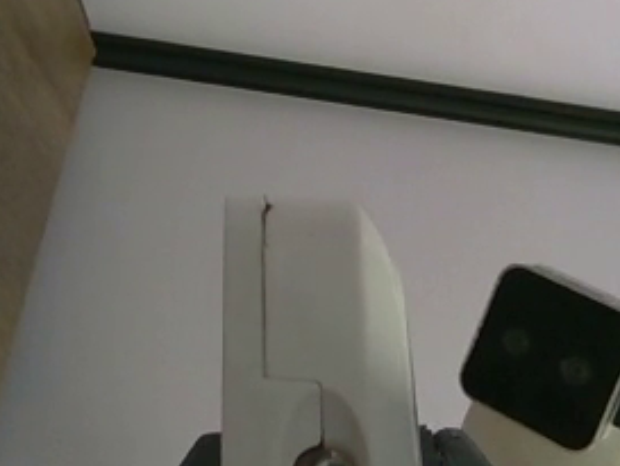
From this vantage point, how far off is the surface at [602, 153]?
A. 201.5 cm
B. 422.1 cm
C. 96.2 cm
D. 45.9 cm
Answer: C
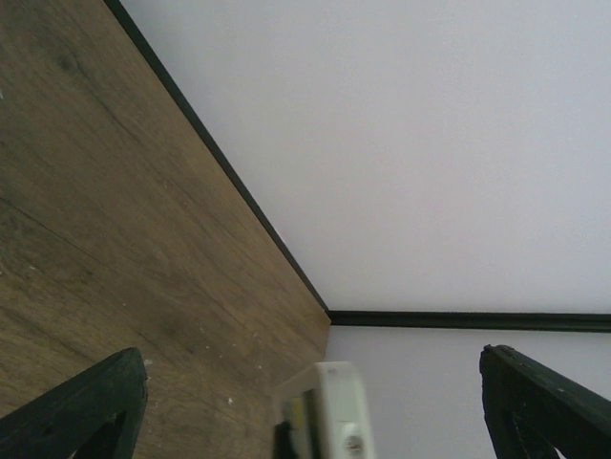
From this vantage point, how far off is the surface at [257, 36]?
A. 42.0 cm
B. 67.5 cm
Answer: A
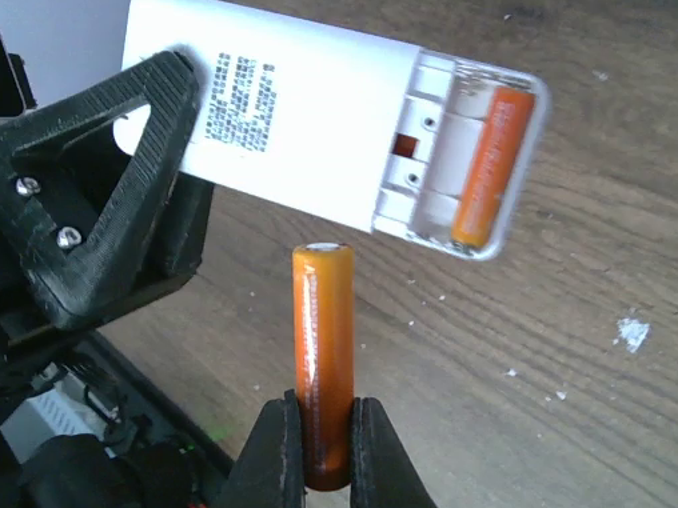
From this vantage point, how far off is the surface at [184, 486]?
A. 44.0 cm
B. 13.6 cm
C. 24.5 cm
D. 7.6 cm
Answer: A
